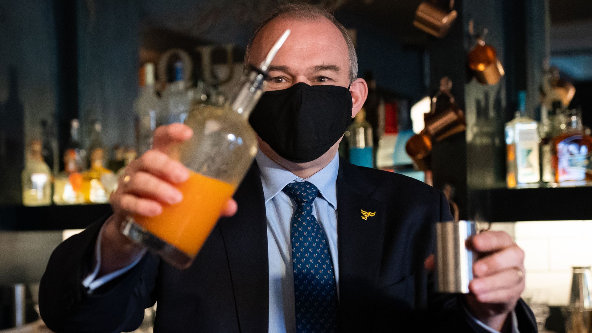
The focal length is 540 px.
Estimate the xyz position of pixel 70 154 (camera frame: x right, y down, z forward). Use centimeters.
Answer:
(-106, -6, 254)

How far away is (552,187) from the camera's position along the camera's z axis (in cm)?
199

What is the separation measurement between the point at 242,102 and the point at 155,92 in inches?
80.0

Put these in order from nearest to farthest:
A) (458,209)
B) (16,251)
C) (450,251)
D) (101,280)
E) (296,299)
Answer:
(450,251), (101,280), (296,299), (458,209), (16,251)

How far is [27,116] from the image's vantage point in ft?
8.53

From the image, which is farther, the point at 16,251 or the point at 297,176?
the point at 16,251

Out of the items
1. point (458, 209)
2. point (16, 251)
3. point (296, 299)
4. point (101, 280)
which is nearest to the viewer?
point (101, 280)

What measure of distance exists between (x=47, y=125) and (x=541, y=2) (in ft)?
8.04

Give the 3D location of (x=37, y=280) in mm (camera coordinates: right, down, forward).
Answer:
(-1249, 551, 2609)

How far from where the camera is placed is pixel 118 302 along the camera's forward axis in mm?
1020

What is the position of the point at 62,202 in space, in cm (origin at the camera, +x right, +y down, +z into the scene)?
(-109, 17, 253)

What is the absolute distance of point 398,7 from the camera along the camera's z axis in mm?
2492

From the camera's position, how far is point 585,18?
2432 millimetres

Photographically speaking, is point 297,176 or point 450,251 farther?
point 297,176

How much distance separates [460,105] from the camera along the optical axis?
6.95ft

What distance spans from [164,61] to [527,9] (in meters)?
1.70

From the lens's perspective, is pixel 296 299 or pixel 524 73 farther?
pixel 524 73

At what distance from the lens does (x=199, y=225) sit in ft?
2.47

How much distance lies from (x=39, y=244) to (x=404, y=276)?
1989 millimetres

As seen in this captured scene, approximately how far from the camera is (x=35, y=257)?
261 centimetres

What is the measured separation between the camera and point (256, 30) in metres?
1.57

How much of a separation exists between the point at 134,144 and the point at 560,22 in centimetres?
215

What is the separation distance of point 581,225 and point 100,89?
2.45 metres
